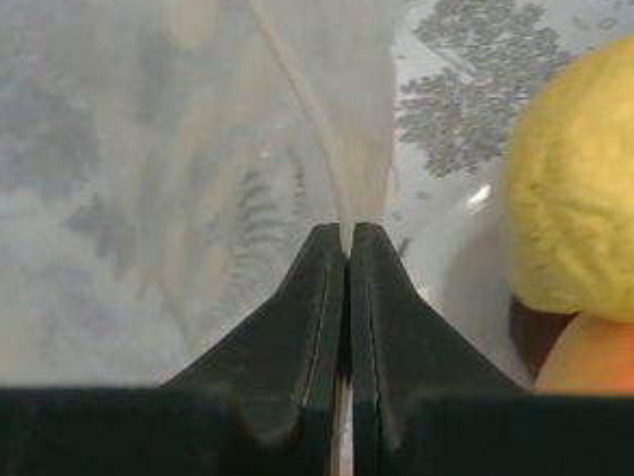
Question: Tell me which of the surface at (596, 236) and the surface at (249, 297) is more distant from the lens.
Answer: the surface at (249, 297)

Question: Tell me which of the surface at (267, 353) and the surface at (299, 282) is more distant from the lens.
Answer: the surface at (299, 282)

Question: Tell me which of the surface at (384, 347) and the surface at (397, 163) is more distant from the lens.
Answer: the surface at (397, 163)

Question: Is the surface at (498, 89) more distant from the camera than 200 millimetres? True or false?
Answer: true

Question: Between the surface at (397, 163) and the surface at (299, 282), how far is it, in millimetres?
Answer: approx. 272 millimetres

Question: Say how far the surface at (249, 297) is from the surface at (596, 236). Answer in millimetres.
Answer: approx. 191 millimetres

